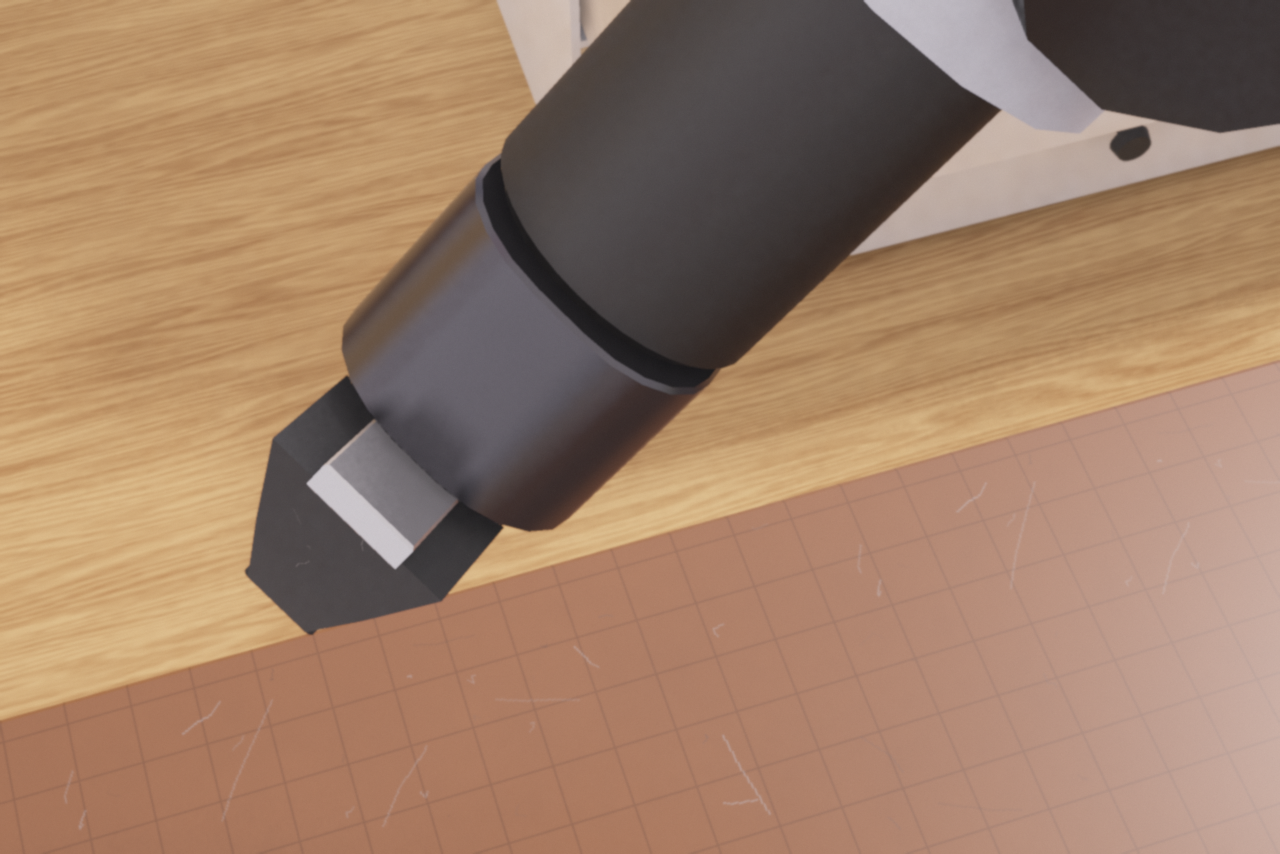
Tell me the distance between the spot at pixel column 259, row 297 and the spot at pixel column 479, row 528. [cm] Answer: 113.4 cm
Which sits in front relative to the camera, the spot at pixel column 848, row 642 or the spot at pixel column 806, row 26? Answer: the spot at pixel column 806, row 26
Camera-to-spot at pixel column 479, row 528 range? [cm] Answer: 39.1 cm
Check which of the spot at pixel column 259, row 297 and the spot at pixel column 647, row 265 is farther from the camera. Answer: the spot at pixel column 259, row 297
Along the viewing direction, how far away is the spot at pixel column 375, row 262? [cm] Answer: 151.2 cm
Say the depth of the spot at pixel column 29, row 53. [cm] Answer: 161.3 cm
